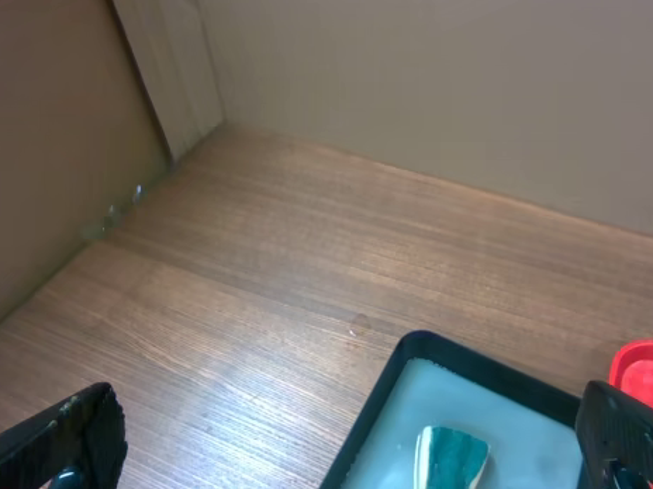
Please identify which of point x=459, y=460 and point x=227, y=221 is nearest the camera. -> point x=459, y=460
Point x=3, y=162 closer than point x=349, y=208? Write 1 for yes and 0 for no. -> 1
Not the pixel distance, the real one: how far is point x=569, y=239 from point x=459, y=460? -> around 12.5 inches
Could you tell me how far apart point x=621, y=269 and point x=227, y=221 really are? -> around 18.9 inches
Report the point-to-point distance between point x=349, y=208 and point x=390, y=312. -> around 6.6 inches
What's the depth of point x=621, y=269 in this frame? -> around 19.8 inches
